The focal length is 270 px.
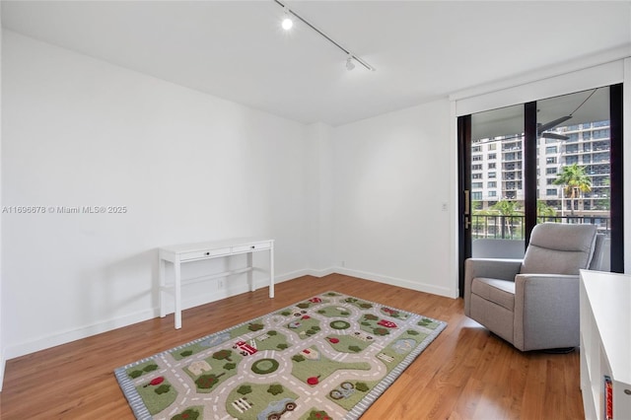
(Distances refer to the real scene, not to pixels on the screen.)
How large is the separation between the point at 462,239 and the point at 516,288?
144cm

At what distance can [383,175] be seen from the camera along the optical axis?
14.1ft

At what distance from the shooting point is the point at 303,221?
4.74 metres

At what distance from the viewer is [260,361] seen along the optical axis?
212cm

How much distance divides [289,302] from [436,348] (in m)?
1.73

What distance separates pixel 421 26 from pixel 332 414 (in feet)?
9.11

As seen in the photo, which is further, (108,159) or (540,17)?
(108,159)

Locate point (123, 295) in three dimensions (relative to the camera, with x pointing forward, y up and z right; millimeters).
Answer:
(2787, -866, -1947)

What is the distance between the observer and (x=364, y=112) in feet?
13.8

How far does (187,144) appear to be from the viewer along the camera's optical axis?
3.28 meters

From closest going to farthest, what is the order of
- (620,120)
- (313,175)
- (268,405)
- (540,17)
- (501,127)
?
1. (268,405)
2. (540,17)
3. (620,120)
4. (501,127)
5. (313,175)

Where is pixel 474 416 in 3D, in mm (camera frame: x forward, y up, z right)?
(1591, -1197, 923)

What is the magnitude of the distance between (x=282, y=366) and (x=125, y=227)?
210 centimetres

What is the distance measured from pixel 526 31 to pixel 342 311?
10.0ft

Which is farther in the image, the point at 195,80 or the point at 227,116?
the point at 227,116

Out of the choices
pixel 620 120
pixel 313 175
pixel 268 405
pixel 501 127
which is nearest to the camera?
pixel 268 405

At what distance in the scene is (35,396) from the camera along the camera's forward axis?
1.78 meters

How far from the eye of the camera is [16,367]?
209cm

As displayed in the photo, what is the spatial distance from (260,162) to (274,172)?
0.95ft

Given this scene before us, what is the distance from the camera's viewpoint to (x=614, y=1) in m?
1.88

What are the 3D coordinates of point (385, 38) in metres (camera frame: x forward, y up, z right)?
(2.32, 1.44, 0.59)

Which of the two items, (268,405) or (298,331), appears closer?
(268,405)

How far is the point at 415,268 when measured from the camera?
3.94m
